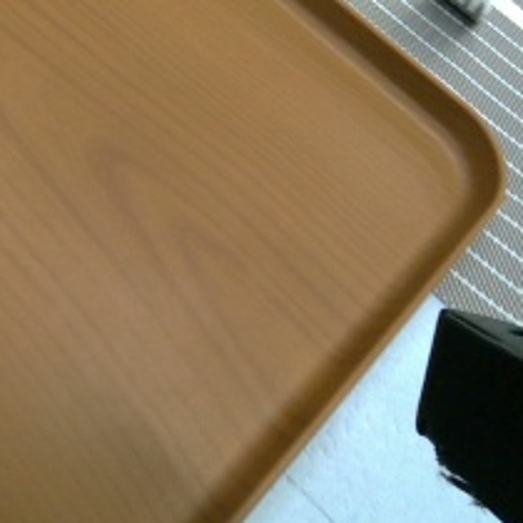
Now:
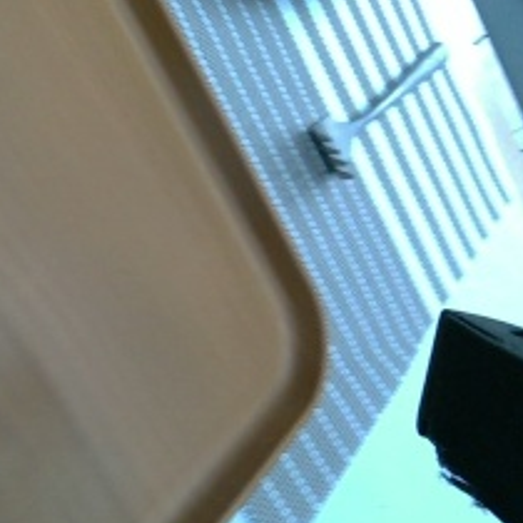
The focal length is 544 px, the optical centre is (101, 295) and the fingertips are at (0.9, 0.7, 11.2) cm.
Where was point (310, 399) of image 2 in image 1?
[489, 204]
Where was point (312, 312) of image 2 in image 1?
[482, 139]
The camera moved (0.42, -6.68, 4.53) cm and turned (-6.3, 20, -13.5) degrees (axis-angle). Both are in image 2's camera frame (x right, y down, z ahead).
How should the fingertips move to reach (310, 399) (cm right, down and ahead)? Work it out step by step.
Match in image 1: (489, 204)
Lens distortion: small
With the camera's turn undone = (489, 204) rotated by (6.3, -20, 13.5) degrees = (271, 221)
Shift in y = 221 − 399 = -178 px
Pixels from centre = 221 − 295 = -74 px
Depth = (focal length × move down − pixels from centre × move ahead) ÷ shift = (544 × (-6.68) − (-74) × 4.53) ÷ (-178) = (-3633.92 − (-335.22)) ÷ (-178) = -3298.7 ÷ (-178) = 18.5 cm
Right of the camera = (x − centre x) × depth ÷ focal length = (310 − 101) × 18.5 ÷ 544 = 7.1 cm
Down from the camera = (y − centre y) × depth ÷ focal length = (399 − 295) × 18.5 ÷ 544 = 3.5 cm
From the fingertips = (right, down, depth) − fingertips = (7.1, 3.5, 18.5) − (0.9, 0.7, 11.2) = (6.2, 2.8, 7.3) cm
Between the fingers? no
